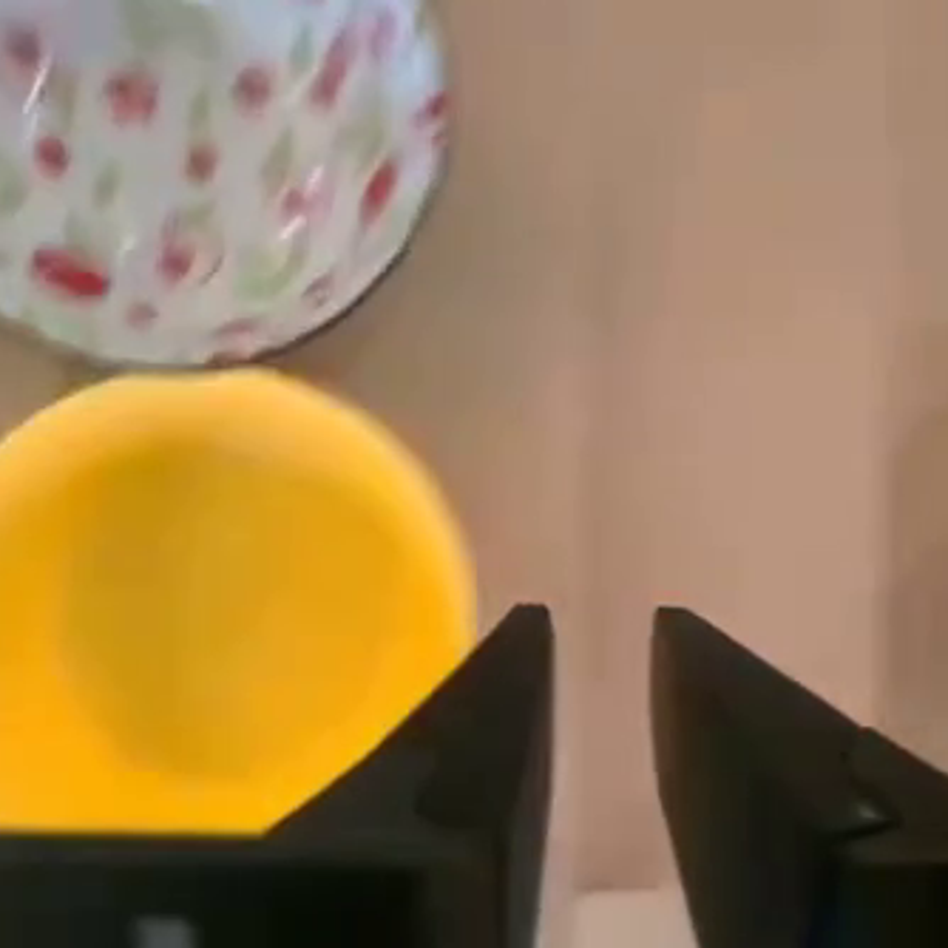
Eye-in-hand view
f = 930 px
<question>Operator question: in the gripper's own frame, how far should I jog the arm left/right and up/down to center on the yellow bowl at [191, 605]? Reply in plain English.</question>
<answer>To line the gripper up with the yellow bowl at [191, 605] in its own frame, it should move 9.4 cm left and 4.9 cm down.</answer>
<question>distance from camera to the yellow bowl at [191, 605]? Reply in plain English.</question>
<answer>The yellow bowl at [191, 605] lies at roughly 23.3 cm from the camera.</answer>
